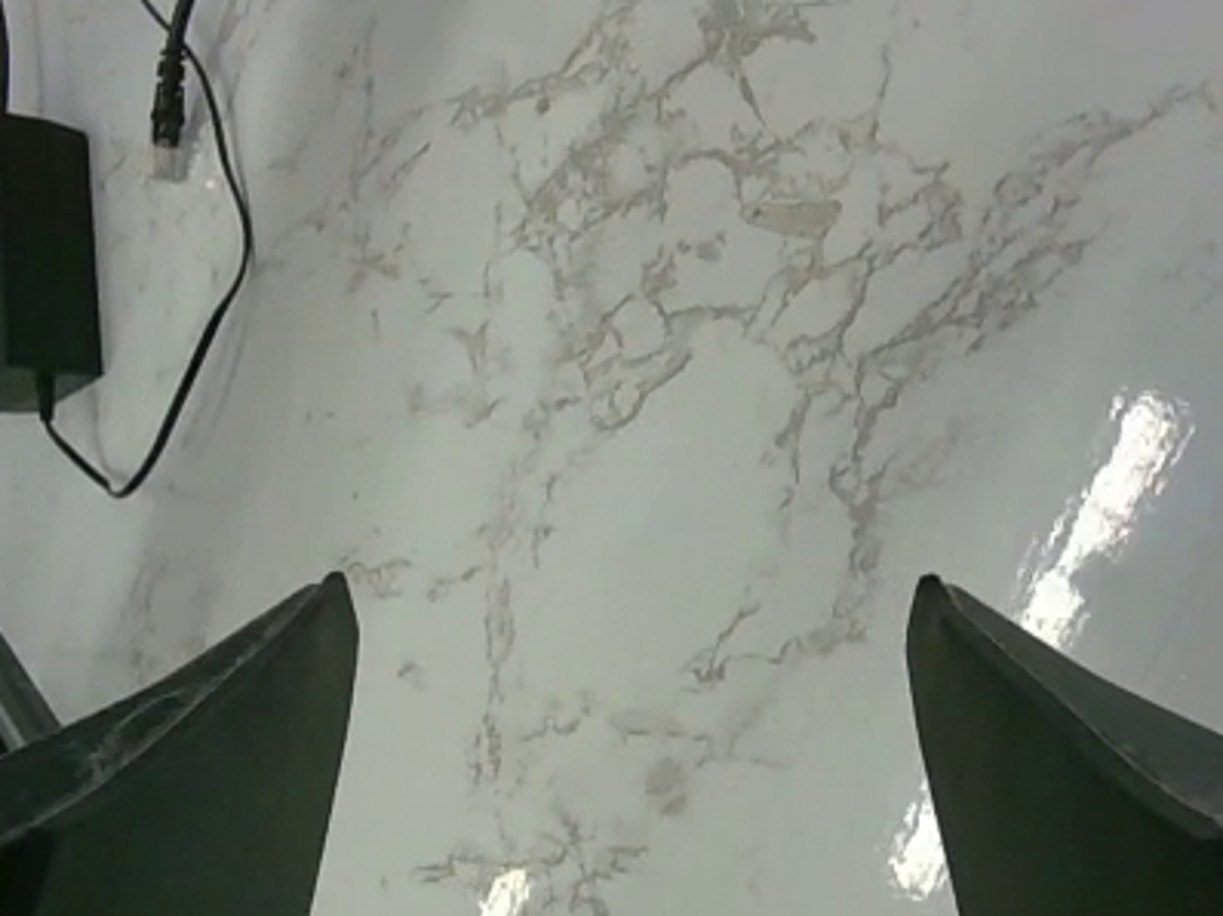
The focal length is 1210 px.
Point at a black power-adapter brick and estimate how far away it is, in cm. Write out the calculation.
Position in the image: (16, 213)
Opposite edges: (9, 114), (27, 408)
Size in pixels = √((27 − 9)² + (408 − 114)²) = 295 px
Real size ≈ 11.4 cm
Distance = focal length × real size ÷ size in pixels = 1210 × 11.4 ÷ 295 = 46.8 cm
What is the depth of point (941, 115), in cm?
24.8
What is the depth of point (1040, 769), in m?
0.102
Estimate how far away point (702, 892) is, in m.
0.275
